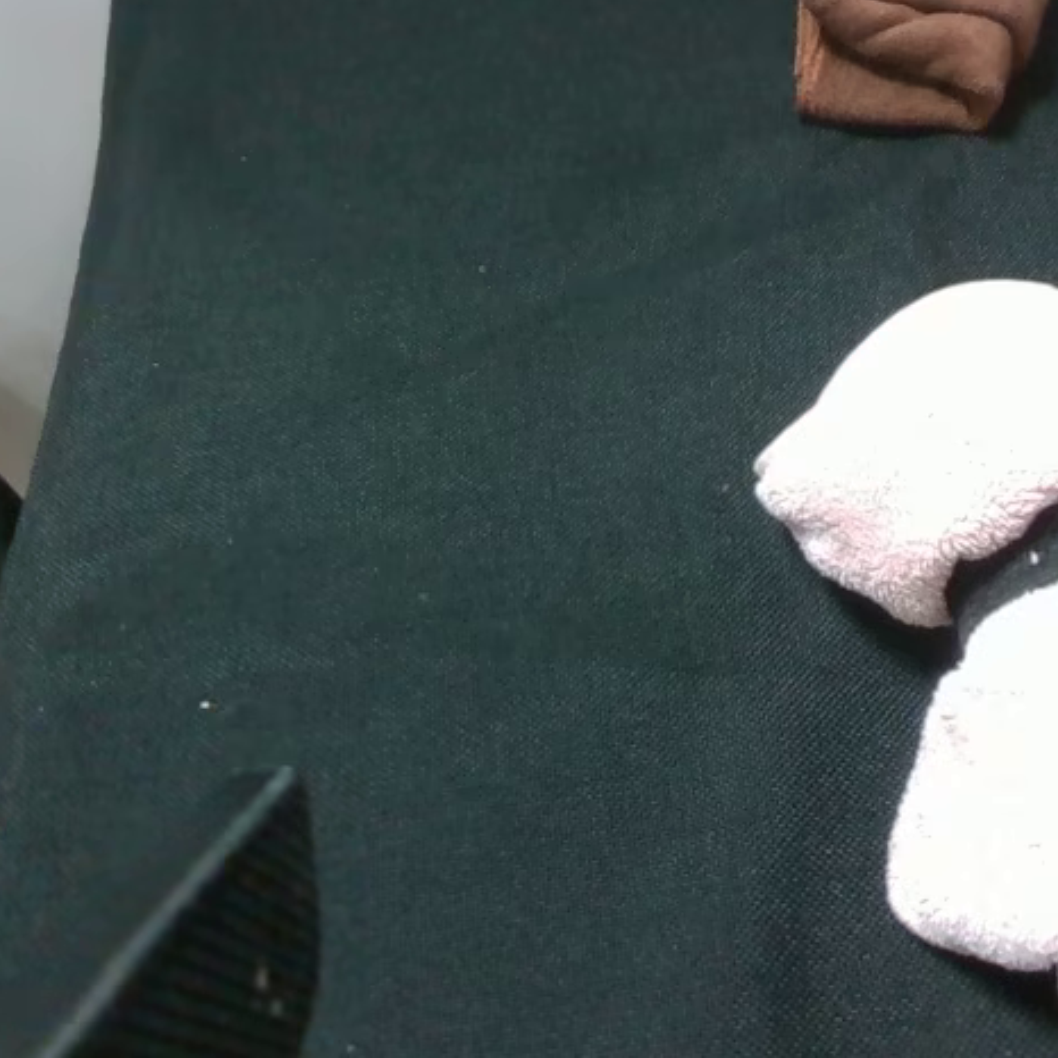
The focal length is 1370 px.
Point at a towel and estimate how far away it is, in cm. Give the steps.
Location: (900, 46)
Opposite edges: (798, 49), (1031, 49)
Size in pixels = 1031 - 798 = 233 px
Actual size ≈ 8.0 cm
Distance = focal length * actual size / size in pixels = 1370 * 8.0 / 233 = 47.0 cm
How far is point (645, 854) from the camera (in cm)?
36.1
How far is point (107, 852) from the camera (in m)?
0.38
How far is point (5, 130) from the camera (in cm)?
60.4
